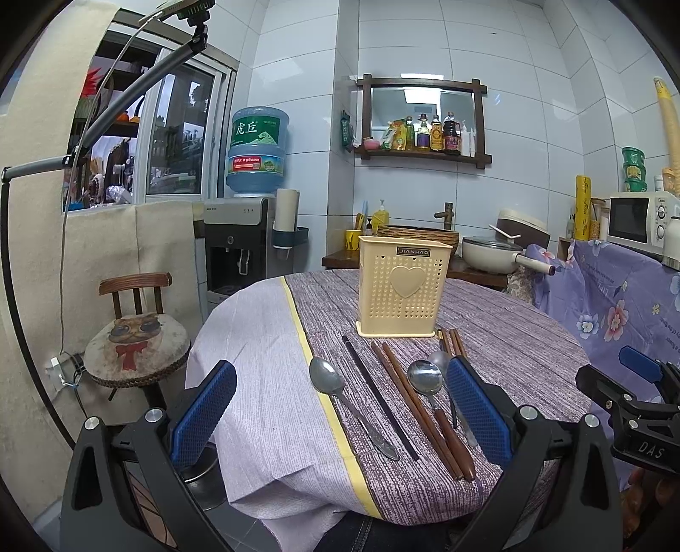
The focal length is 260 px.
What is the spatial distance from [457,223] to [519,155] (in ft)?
1.932

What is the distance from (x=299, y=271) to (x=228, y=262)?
1.128ft

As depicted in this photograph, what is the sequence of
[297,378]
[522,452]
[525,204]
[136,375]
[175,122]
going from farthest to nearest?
[525,204], [175,122], [136,375], [297,378], [522,452]

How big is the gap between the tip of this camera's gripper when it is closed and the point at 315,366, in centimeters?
17.1

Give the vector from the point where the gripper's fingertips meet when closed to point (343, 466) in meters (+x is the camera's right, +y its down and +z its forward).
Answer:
(0.002, 0.112, 0.044)

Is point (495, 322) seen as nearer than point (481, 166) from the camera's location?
Yes

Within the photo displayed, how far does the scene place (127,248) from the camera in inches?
26.48

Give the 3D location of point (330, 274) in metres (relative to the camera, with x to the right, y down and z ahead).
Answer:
(-0.031, -0.033, 0.793)

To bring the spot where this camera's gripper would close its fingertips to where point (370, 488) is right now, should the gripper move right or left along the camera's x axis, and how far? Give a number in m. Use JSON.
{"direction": "right", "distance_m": 0.023}

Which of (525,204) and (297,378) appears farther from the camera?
(525,204)

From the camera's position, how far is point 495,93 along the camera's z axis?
101.6 cm

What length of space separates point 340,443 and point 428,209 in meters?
1.363

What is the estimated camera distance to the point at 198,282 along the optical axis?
1046 mm

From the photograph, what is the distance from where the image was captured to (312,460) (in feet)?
0.584

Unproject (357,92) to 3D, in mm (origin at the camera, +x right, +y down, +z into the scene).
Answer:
(101, -1160, 1259)

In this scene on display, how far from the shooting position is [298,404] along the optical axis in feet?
0.820

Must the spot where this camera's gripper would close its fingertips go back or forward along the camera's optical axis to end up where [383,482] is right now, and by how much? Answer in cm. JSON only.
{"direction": "forward", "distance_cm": 2.8}

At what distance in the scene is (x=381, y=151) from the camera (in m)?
1.268

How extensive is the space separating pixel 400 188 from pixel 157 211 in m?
1.210

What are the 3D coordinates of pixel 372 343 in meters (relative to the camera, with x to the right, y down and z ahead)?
(0.047, 0.088, 0.383)

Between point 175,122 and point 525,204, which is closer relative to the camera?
point 175,122

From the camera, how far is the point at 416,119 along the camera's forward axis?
1197 mm

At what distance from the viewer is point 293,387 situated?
27.8cm

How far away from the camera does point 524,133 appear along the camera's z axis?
1.035 meters

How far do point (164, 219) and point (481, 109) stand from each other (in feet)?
5.448

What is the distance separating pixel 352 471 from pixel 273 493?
75 mm

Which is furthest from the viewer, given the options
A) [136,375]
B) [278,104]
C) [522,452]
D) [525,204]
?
[525,204]
